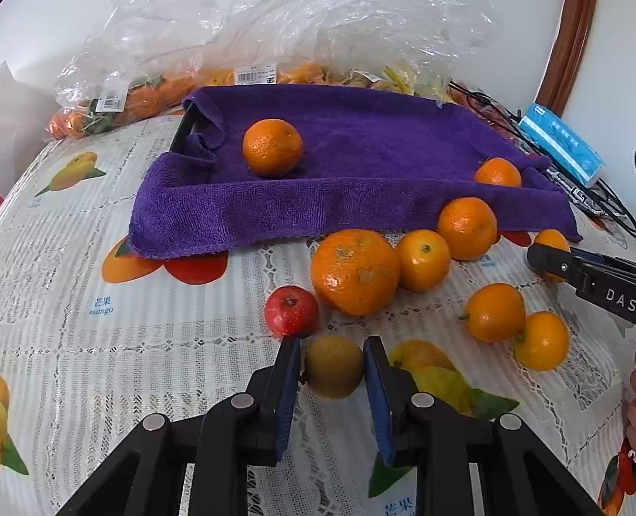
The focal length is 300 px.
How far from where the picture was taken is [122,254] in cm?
15.0

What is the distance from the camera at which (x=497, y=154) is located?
0.27 metres

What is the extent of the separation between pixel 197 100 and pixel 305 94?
0.12 m

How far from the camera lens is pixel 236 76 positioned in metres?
0.32

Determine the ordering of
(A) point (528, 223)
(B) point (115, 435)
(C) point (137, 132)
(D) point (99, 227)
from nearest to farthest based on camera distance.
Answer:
1. (B) point (115, 435)
2. (D) point (99, 227)
3. (A) point (528, 223)
4. (C) point (137, 132)

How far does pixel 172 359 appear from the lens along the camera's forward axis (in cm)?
11.5

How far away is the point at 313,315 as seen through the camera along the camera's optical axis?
12.5 cm

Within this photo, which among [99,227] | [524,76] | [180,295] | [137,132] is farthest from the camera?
[524,76]

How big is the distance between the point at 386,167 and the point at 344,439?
206 millimetres

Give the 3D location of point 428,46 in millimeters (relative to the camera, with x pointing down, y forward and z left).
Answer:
(-236, 246, -117)

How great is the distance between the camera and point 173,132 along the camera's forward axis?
0.26 m

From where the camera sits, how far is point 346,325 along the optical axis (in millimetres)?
138

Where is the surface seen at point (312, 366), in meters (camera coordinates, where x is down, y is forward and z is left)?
(0.041, 0.105, 0.002)

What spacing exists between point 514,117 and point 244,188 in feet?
1.76

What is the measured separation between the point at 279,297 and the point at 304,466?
70 mm

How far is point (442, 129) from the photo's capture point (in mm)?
326

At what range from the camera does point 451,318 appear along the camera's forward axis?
0.15m

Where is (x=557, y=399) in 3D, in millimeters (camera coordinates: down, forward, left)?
(78, 108, -133)

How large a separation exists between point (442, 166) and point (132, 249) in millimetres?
267

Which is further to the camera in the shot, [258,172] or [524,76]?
[524,76]

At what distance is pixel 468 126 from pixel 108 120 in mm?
437

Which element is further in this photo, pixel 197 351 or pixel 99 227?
pixel 99 227
